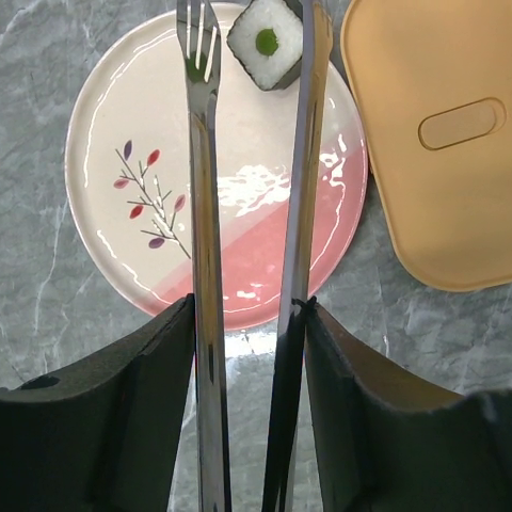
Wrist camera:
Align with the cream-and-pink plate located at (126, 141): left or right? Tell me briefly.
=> Hmm, left.
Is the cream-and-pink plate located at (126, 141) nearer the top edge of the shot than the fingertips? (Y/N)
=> Y.
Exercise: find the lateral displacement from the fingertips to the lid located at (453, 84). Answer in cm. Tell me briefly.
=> Something like 11.0 centimetres right.
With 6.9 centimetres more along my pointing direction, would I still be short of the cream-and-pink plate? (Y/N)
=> Y
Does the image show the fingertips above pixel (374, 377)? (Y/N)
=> Y.
